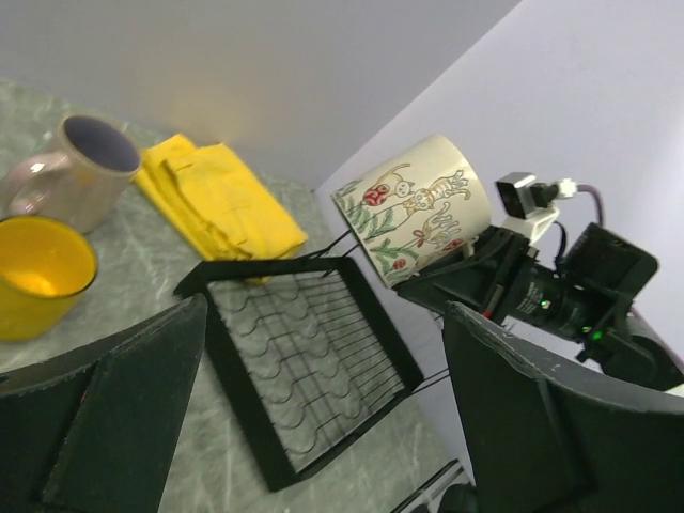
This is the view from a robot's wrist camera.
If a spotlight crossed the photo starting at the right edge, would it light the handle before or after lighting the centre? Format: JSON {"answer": "after"}
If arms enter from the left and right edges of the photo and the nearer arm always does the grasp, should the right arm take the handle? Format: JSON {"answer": "no"}
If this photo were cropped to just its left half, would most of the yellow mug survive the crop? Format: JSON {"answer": "yes"}
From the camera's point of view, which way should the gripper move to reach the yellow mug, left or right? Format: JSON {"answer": "left"}
